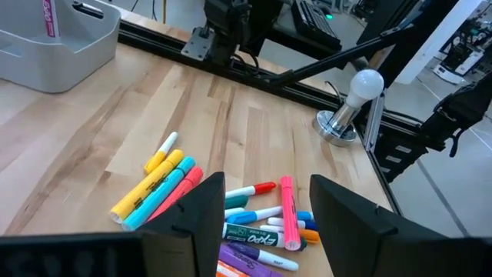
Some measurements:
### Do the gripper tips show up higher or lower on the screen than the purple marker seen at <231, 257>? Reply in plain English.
In the photo, the gripper tips appear higher than the purple marker seen at <231, 257>.

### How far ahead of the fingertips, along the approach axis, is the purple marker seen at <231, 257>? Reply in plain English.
Around 10.6 cm to go.

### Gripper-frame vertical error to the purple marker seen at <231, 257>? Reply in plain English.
That's 14.8 cm down, gripper frame.

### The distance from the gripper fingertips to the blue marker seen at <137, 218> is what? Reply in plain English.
20.1 cm, roughly.

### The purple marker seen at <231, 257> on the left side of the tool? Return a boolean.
true

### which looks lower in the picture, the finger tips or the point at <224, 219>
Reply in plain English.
In the picture, the point at <224, 219> appears lower than the finger tips.

